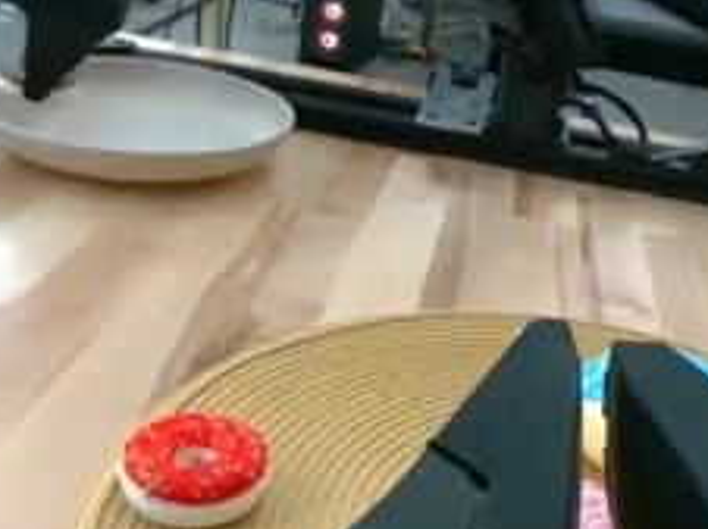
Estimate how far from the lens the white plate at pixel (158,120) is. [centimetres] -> 66.8
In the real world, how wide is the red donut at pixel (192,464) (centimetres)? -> 4.5
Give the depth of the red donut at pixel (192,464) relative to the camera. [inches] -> 13.1
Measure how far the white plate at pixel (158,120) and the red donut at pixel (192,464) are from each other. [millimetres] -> 385
